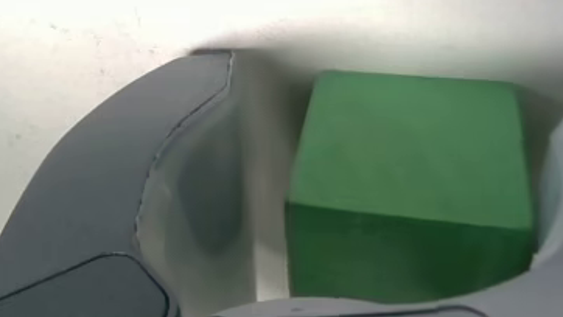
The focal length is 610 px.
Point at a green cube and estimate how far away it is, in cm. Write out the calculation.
Location: (409, 160)
Opposite edges: (289, 182), (533, 197)
Apparent size = √((533 - 289)² + (197 - 182)²) = 244 px
Actual size ≈ 3.9 cm
Distance = focal length · actual size / apparent size = 610 · 3.9 / 244 = 9.8 cm
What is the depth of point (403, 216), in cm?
9.7
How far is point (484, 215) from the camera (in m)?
0.10
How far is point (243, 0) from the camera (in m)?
0.12
